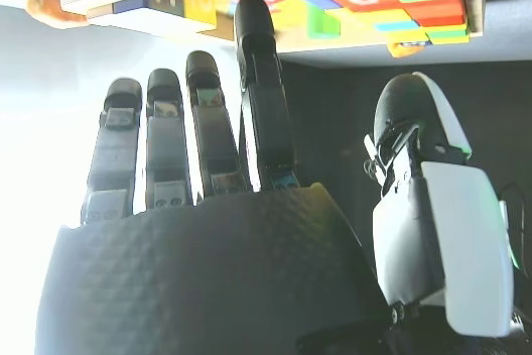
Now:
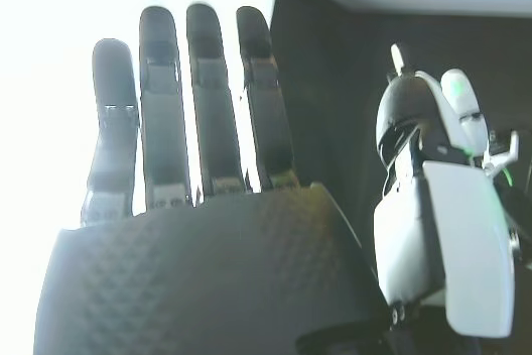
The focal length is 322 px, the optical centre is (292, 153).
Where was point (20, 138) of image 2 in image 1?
out of view
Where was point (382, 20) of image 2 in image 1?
[356, 78]
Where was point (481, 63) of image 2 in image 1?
[460, 109]
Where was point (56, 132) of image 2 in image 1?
[28, 267]
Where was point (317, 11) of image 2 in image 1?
[290, 80]
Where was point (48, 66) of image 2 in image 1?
[12, 202]
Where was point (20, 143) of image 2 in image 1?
out of view
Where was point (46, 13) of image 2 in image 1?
[4, 150]
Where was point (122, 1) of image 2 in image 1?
[84, 120]
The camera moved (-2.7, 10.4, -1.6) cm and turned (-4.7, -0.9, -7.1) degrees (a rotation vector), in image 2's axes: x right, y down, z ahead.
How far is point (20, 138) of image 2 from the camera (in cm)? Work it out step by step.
Match in image 1: out of view, so can't triangulate
Depth by eye ≈ 41.6 cm
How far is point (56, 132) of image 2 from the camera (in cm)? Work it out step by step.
Match in image 1: (28, 267)
Lens distortion: too large to triangulate
Depth by eye ≈ 44.2 cm
